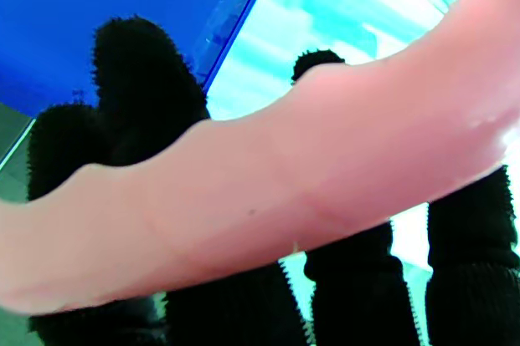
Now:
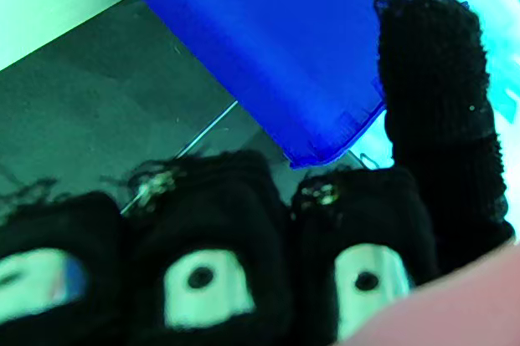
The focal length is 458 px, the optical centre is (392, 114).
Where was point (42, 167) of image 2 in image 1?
out of view
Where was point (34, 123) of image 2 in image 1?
out of view
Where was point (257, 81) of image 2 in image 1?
[37, 91]
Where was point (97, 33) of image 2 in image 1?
out of view
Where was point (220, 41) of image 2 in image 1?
out of view
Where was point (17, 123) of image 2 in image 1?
out of view
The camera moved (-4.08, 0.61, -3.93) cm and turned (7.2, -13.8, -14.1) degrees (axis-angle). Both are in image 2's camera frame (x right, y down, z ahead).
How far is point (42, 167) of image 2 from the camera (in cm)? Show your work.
Match in image 1: out of view, so can't triangulate
Estimated depth: about 42.4 cm
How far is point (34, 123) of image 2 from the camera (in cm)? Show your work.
Match in image 1: out of view, so can't triangulate
Estimated depth: about 43.5 cm
